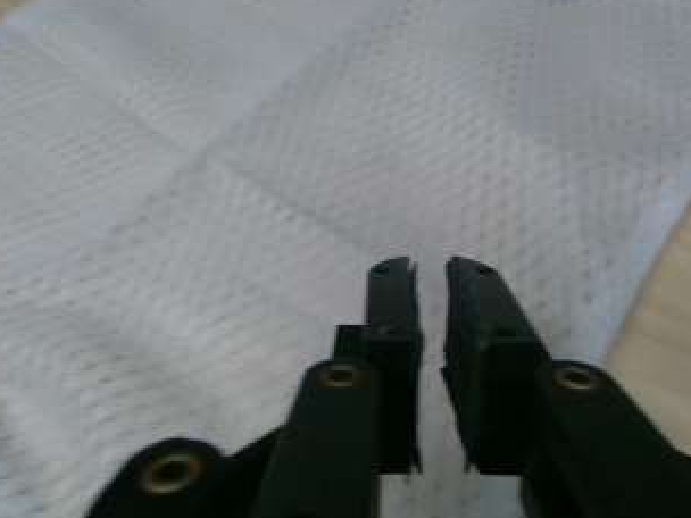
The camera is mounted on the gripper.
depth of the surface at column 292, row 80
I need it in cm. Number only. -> 20.1
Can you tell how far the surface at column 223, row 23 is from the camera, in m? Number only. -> 0.225
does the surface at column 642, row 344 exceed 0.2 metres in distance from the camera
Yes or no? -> no
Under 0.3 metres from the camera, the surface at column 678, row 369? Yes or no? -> yes
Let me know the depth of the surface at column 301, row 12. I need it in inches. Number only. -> 8.9
